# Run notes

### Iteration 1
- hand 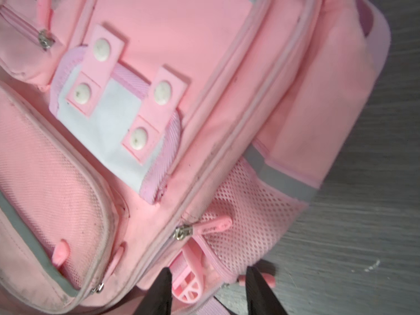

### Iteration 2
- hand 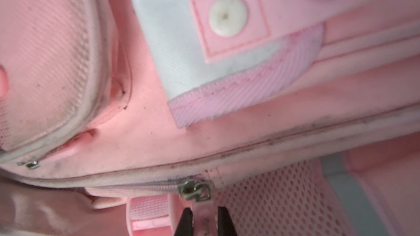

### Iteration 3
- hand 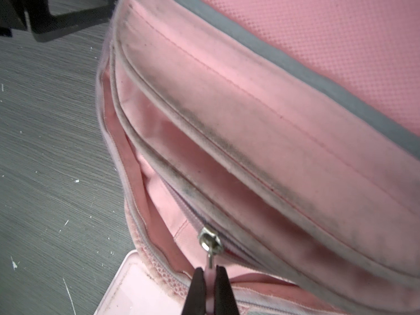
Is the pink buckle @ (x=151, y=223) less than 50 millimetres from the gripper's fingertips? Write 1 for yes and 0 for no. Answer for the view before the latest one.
1

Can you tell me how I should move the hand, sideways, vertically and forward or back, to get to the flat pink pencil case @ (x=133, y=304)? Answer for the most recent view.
80 millimetres to the left, 121 millimetres down and 55 millimetres forward.

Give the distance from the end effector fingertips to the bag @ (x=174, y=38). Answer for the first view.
126 millimetres.

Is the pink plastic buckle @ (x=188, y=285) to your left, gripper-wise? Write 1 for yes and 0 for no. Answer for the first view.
1

